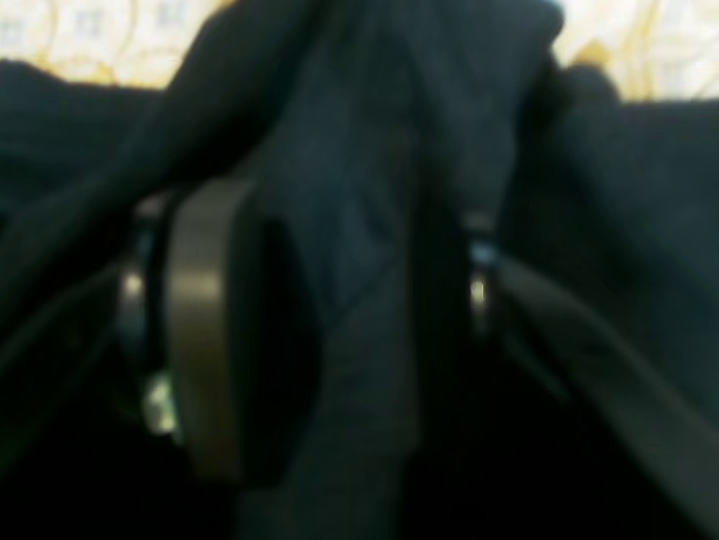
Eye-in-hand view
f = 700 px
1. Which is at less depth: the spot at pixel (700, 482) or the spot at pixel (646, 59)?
The spot at pixel (700, 482).
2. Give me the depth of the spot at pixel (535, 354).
8.4 centimeters.
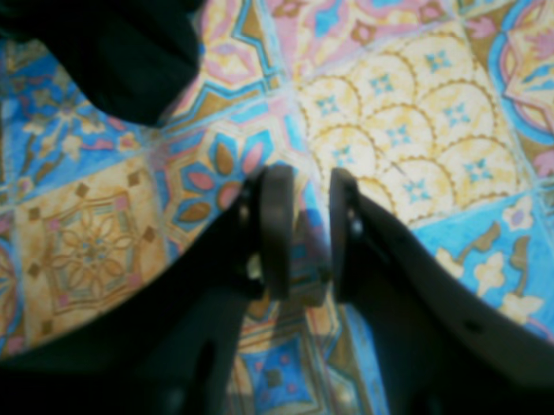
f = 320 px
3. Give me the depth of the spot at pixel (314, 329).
14.7 centimeters.
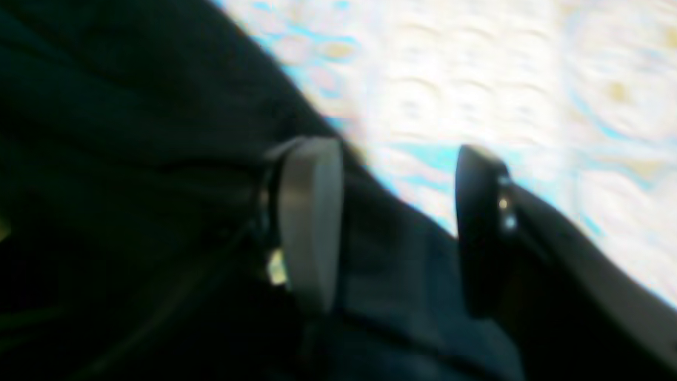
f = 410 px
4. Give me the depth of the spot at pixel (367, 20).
21.0 centimeters.
